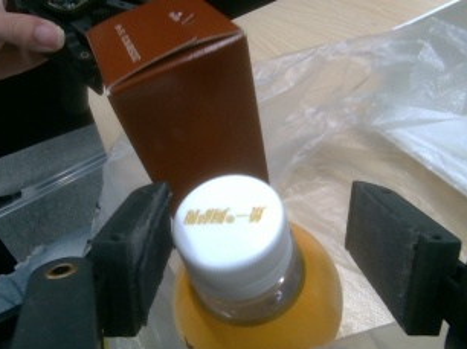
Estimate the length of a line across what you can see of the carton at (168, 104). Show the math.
Real size ~ 4.6 cm
Endpoints: (120, 120), (250, 77)
Size in the image = sqrt((250 - 120)**2 + (120 - 77)**2) = 137 px
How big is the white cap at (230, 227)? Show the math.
Real size ~ 2.8 cm
Endpoints: (214, 179), (253, 296)
Size in the image = sqrt((253 - 214)**2 + (296 - 179)**2) = 123 px
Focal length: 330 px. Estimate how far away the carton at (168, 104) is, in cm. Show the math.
Depth = focal length * real size / size in the image = 330 * 4.6 / 137 = 11.1 cm
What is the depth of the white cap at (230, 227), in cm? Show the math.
Depth = focal length * real size / size in the image = 330 * 2.8 / 123 = 7.5 cm
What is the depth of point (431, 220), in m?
0.076
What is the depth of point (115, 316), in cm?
7.1
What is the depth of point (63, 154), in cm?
148.2
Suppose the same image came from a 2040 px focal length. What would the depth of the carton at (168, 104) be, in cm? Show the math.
Depth = focal length * real size / size in the image = 2040 * 4.6 / 137 = 68.5 cm
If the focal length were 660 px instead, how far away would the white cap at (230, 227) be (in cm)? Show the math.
Depth = focal length * real size / size in the image = 660 * 2.8 / 123 = 15.0 cm
